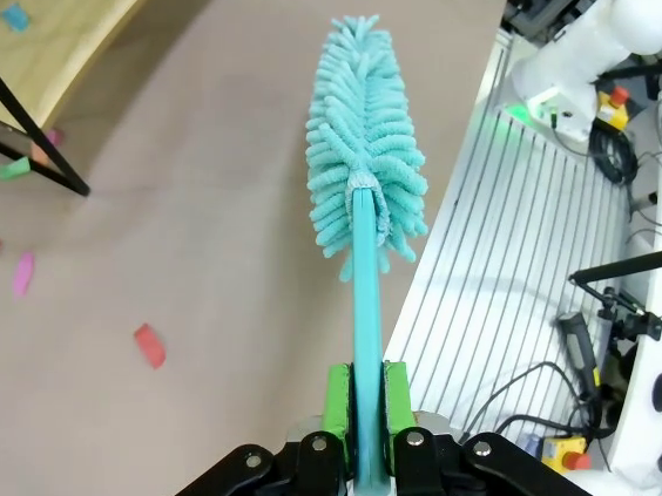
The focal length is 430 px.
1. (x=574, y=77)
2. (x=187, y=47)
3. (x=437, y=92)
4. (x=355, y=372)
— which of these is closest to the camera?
(x=355, y=372)

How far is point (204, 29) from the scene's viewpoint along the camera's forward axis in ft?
1.68

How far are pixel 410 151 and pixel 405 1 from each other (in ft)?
1.74

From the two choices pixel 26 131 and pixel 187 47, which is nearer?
pixel 26 131

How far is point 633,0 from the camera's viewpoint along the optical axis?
17.12 inches

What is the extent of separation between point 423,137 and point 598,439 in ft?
2.18

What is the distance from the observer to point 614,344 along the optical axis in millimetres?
734

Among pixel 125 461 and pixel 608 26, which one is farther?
pixel 608 26

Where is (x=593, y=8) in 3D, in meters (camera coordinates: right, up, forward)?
(0.453, 0.426, 0.561)

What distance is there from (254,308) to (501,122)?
2.006 feet

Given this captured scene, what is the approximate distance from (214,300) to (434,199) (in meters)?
0.30

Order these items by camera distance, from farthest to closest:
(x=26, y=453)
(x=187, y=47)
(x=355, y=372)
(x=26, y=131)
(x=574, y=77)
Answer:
1. (x=574, y=77)
2. (x=187, y=47)
3. (x=26, y=453)
4. (x=26, y=131)
5. (x=355, y=372)

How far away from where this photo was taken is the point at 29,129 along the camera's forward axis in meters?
0.27

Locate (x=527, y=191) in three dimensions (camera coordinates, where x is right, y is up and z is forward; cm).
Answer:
(37.6, 11.1, 75.5)

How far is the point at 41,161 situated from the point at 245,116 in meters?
0.27

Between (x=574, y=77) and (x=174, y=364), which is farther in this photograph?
(x=574, y=77)

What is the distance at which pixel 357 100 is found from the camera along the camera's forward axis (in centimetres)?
22.5

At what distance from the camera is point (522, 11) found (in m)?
1.68

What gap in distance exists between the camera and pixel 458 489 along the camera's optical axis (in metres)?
0.09

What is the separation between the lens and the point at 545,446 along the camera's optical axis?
637 millimetres

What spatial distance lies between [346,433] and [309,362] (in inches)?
14.26

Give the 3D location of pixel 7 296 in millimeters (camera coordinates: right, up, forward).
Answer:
(-380, -51, 396)

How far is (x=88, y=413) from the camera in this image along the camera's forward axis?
1.301ft
